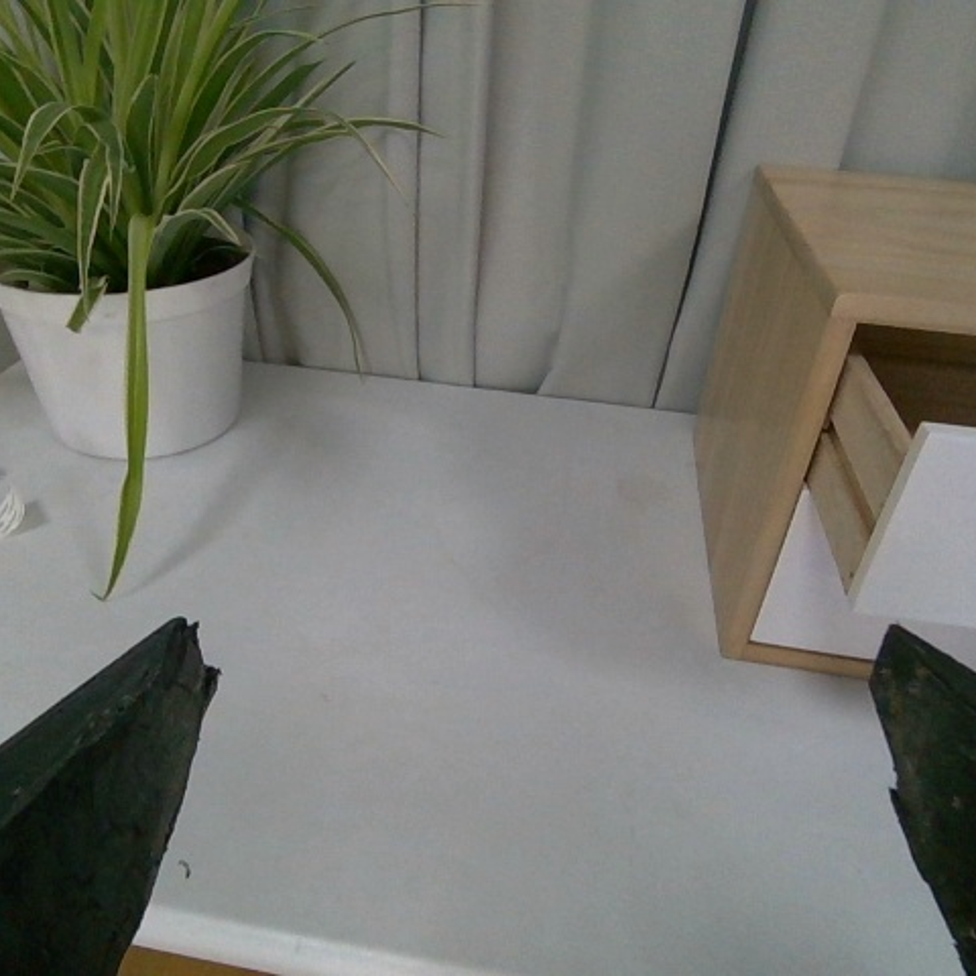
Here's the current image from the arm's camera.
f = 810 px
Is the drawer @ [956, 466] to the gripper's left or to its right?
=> I'd say right.
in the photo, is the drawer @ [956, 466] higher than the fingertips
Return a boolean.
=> True.
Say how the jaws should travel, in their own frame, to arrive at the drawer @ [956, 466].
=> Shift 15.7 cm right, 5.4 cm down and 15.8 cm forward.
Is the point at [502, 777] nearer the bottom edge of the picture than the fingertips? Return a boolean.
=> True.
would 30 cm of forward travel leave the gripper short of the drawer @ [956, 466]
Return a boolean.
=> false
